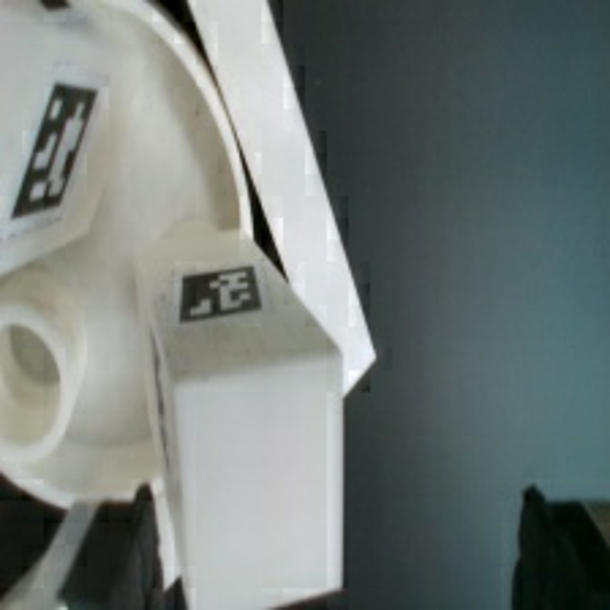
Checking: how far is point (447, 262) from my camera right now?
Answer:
20.2 centimeters
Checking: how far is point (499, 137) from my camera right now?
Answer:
19.5 centimeters
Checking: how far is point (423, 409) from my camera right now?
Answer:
21.7 centimeters
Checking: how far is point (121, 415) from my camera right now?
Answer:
17.1 centimeters
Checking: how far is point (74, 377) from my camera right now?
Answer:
15.0 centimeters
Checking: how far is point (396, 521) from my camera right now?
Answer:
22.9 centimeters
